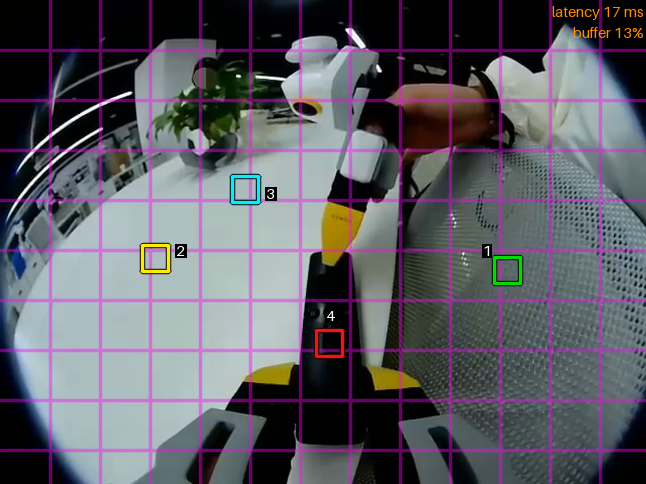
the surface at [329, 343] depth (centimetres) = 11.2
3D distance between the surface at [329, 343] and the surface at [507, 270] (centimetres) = 11.2
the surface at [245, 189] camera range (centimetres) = 34.1
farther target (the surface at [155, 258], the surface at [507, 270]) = surface at [155, 258]
